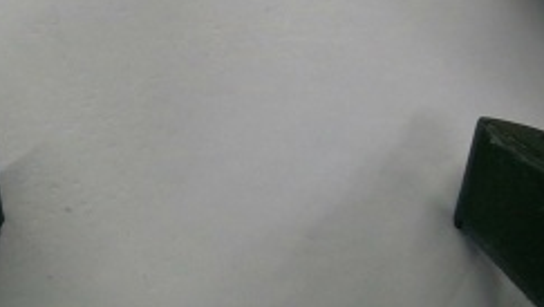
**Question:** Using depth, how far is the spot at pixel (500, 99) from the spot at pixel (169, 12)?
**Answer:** 3 in

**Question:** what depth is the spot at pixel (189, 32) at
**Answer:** 5 in

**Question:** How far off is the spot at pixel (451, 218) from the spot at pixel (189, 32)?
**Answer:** 3 in

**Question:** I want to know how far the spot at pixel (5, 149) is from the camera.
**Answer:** 4 in

